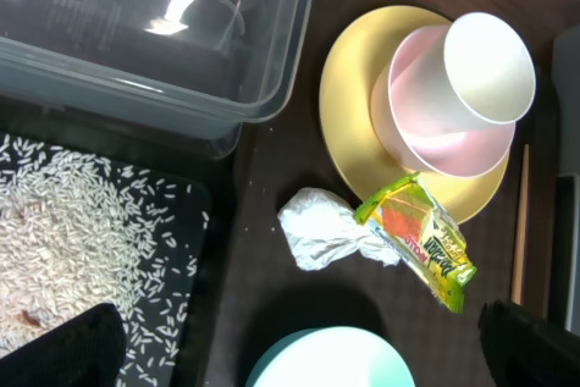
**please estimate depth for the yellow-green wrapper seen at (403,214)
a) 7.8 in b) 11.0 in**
b

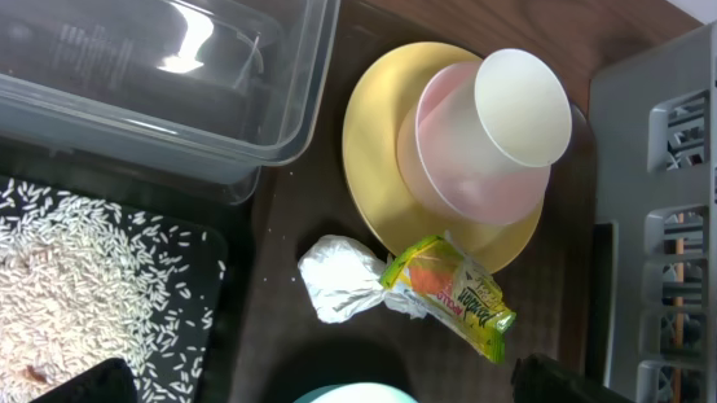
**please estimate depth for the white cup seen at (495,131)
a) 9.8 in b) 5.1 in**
a

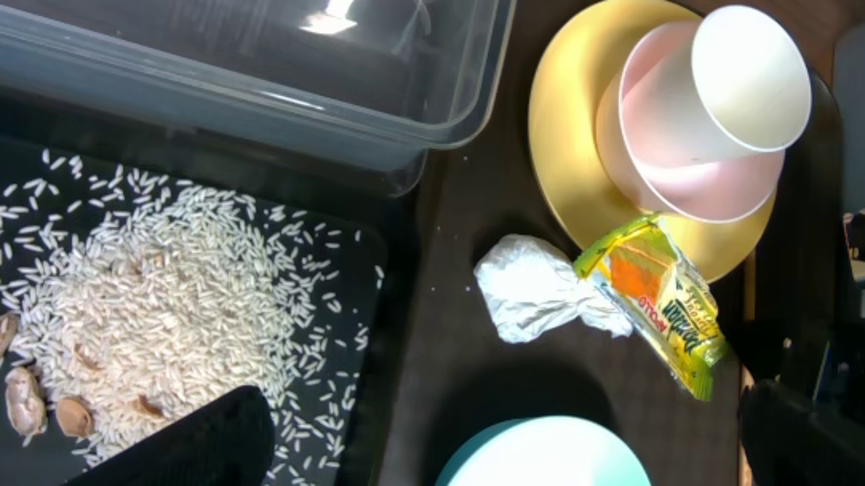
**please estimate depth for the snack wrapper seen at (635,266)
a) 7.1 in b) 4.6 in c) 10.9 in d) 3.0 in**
c

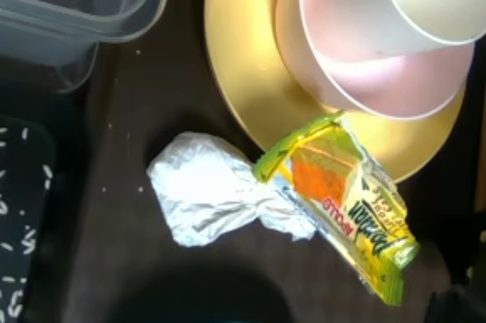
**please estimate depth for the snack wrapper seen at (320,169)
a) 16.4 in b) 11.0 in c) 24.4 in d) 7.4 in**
b

